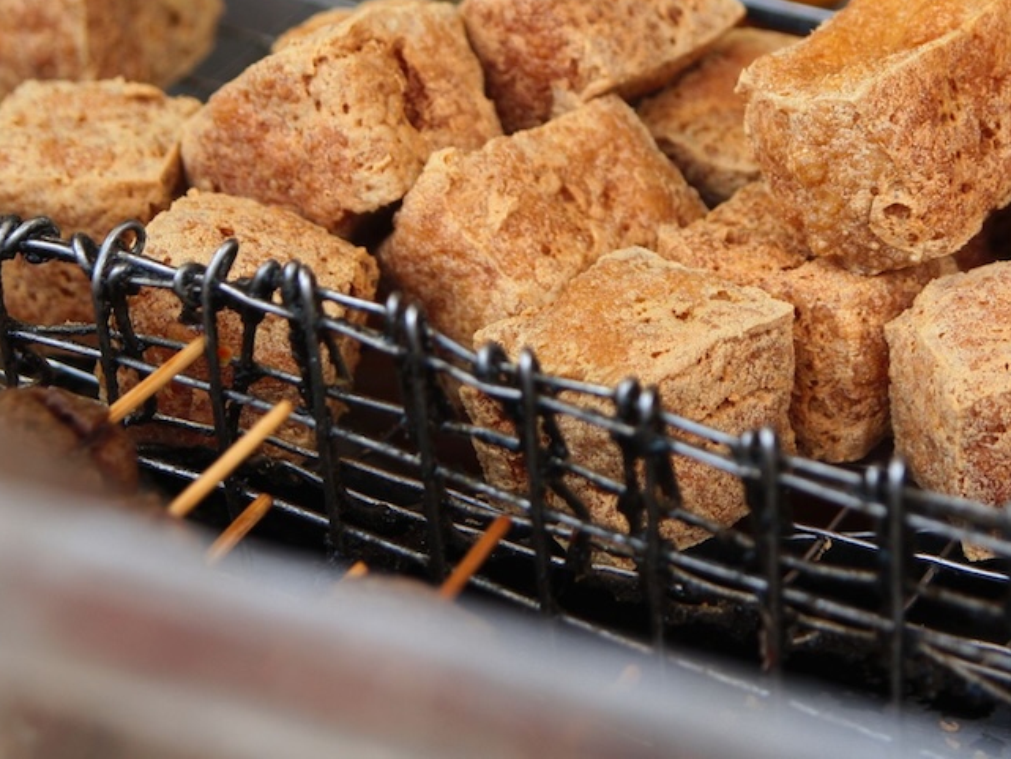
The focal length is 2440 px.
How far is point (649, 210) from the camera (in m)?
0.346
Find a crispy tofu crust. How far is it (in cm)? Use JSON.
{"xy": [664, 352], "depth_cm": 30.1}
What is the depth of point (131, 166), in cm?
35.3
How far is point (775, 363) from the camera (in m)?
0.311
